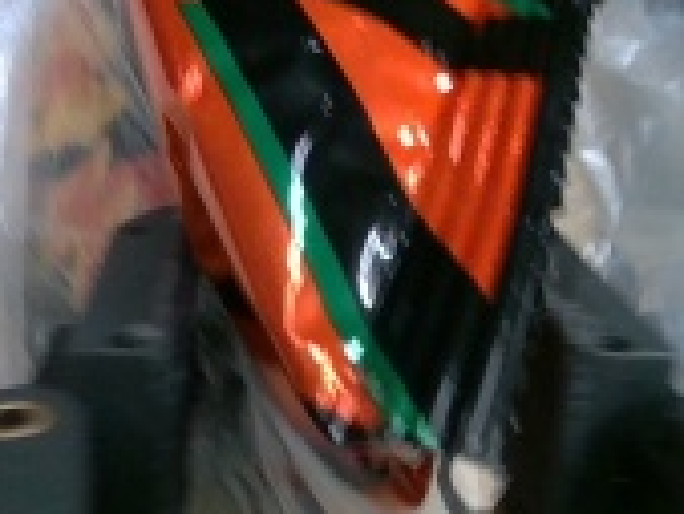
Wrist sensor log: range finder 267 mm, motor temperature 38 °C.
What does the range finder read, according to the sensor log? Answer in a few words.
267 mm
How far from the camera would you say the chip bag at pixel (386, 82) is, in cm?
8.9cm.
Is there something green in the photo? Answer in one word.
Yes
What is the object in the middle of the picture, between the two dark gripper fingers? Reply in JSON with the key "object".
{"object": "shiny snack bag"}
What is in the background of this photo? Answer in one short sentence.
The background is blurry, with what looks like clear, crinkled plastic wrapping.
